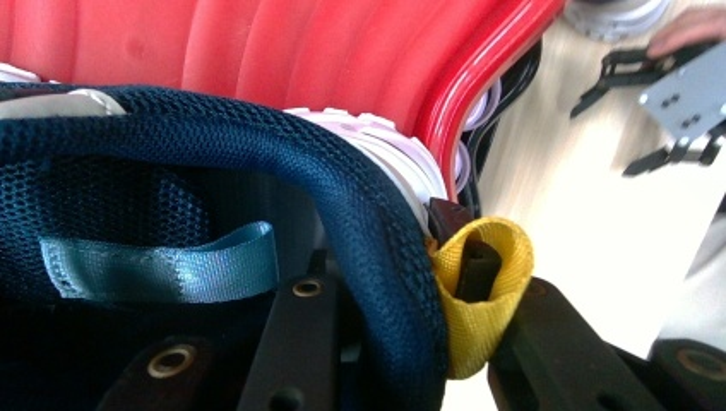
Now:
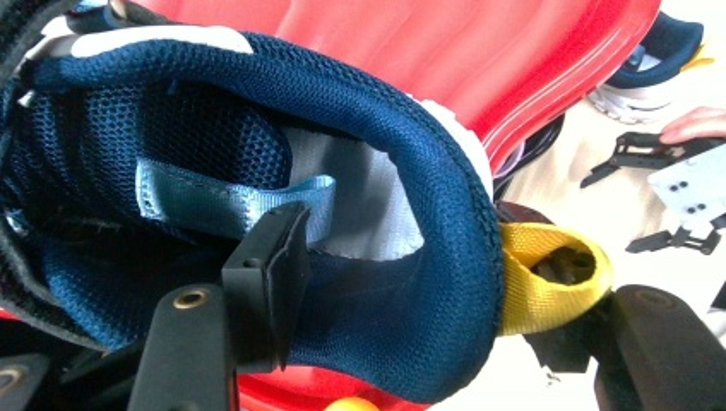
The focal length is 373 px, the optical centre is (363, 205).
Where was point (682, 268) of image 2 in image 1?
[682, 184]
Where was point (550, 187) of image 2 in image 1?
[539, 122]
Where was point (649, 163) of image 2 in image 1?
[639, 80]
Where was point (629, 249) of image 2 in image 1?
[627, 172]
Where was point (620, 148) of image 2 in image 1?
[607, 69]
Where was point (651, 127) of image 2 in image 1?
[639, 40]
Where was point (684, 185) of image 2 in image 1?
[675, 99]
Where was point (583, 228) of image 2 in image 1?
[577, 160]
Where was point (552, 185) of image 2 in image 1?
[541, 120]
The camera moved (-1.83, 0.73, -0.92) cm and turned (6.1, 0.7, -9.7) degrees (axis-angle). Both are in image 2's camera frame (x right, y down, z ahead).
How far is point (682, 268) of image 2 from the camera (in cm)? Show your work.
In image 1: (682, 184)
Lens distortion: small
Without the rotation = (682, 184) rotated by (-6.1, -0.7, 9.7) degrees = (672, 277)
Shift in x = 672 - 682 = -10 px
Pixels from centre = 672 - 363 = 309 px
Depth = (focal length · move right - pixels from centre · move ahead) / shift = (373 · (-1.83) - 309 · (-0.92)) / (-10) = (-682.59 - (-284.28)) / (-10) = -398.31 / (-10) = 39.8 cm
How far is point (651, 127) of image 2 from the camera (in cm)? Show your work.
In image 1: (639, 40)
Lens distortion: small
Without the rotation = (639, 40) rotated by (-6.1, -0.7, 9.7) degrees = (643, 132)
Shift in x = 643 - 651 = -8 px, too small to triangulate
Depth ≈ 41.0 cm
